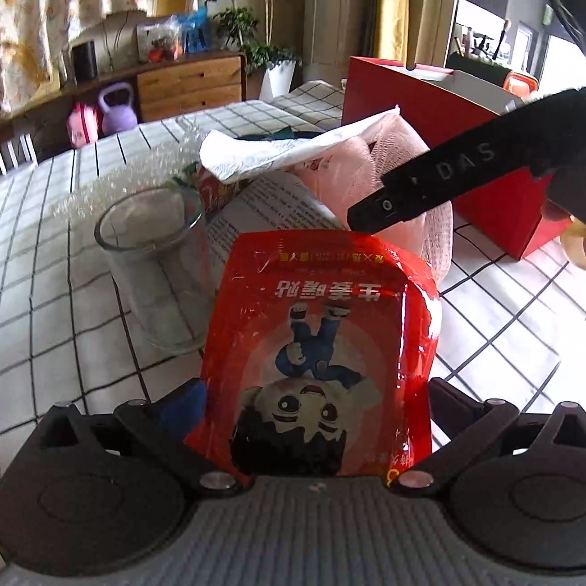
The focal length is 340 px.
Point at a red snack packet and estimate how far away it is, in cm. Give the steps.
Location: (326, 322)
Endpoints: (206, 346), (431, 362)
Apparent size = √((431 - 206)² + (362 - 346)²) = 226 px
Physical size ≈ 9.4 cm
Depth = focal length × physical size / apparent size = 340 × 9.4 / 226 = 14.1 cm
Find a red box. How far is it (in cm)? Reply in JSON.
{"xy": [504, 208], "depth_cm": 25.0}
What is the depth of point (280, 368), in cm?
12.4
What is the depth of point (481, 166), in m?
0.113
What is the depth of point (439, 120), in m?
0.267
